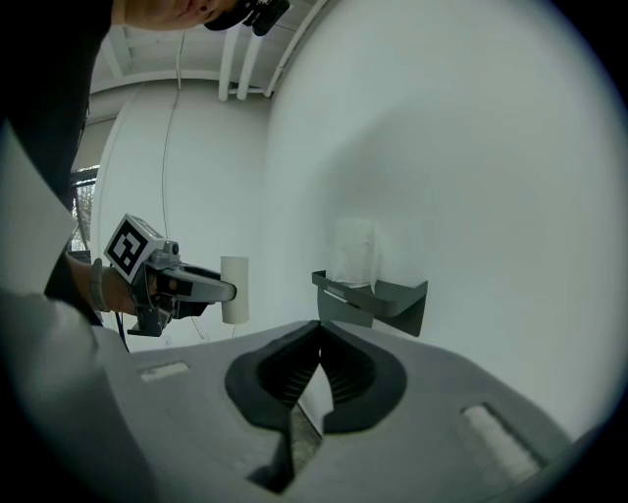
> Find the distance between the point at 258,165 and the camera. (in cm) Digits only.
113.4
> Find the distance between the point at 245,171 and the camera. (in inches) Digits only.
42.7
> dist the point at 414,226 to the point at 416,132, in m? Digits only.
0.153
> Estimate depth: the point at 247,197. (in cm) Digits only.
110.2
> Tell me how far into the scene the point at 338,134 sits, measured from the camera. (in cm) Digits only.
33.5
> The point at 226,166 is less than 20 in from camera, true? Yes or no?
No
